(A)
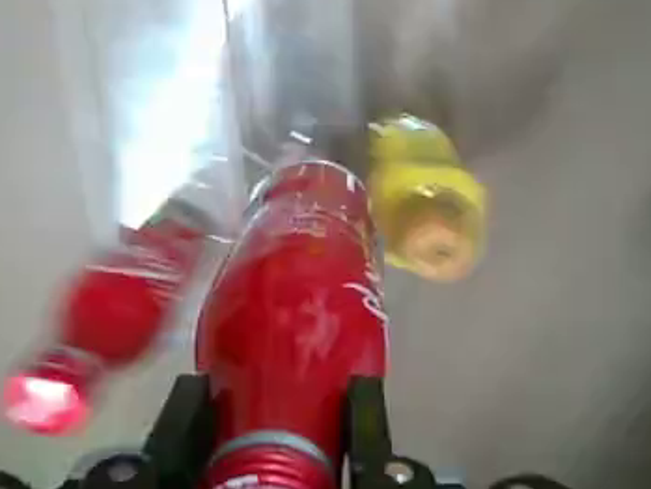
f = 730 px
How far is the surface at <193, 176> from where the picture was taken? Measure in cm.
58.4 cm
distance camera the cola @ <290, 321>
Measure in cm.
17.0 cm
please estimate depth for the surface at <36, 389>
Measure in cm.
28.2 cm
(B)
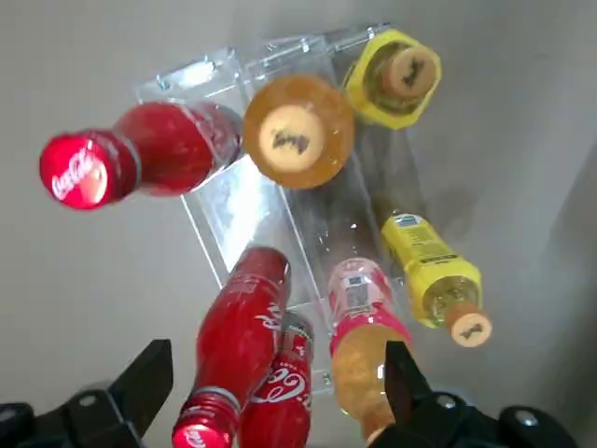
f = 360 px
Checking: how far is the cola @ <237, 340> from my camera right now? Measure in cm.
20.9 cm
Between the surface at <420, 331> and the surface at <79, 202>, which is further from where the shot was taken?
the surface at <420, 331>
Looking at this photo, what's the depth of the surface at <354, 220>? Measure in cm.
47.1 cm
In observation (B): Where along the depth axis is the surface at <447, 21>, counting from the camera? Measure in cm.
39.9 cm
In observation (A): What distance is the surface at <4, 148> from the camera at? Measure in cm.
58.6 cm
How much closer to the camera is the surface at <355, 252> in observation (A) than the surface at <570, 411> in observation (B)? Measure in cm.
33.4 cm
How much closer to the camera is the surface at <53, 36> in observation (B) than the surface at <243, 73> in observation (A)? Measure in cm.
13.0 cm
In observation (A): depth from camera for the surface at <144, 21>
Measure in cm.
54.5 cm
